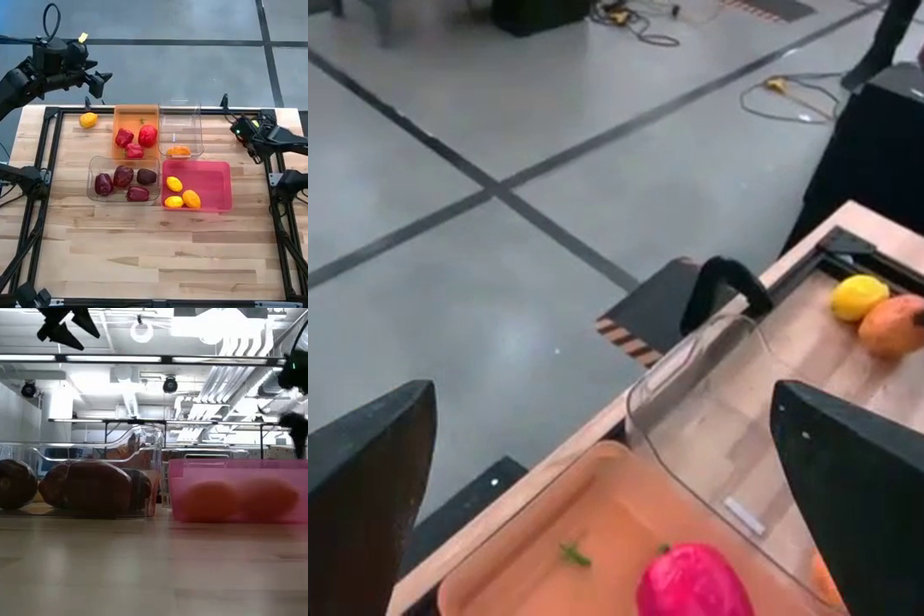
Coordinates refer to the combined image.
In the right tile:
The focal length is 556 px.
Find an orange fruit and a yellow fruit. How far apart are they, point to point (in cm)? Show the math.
Orange fruit: pixel (897, 325), depth ≈ 59.6 cm
Yellow fruit: pixel (859, 296), depth ≈ 63.8 cm
Gap in the image plane ≈ 3.7 cm
Depth gap = 63.8 − 59.6 = 4.2 cm
Straight-line distance = √(gap in the image plane² + depth gap²) = √(3.7² + 4.2²) = 5.6 cm
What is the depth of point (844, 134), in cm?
161.2
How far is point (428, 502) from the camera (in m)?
1.376
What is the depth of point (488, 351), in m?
1.705
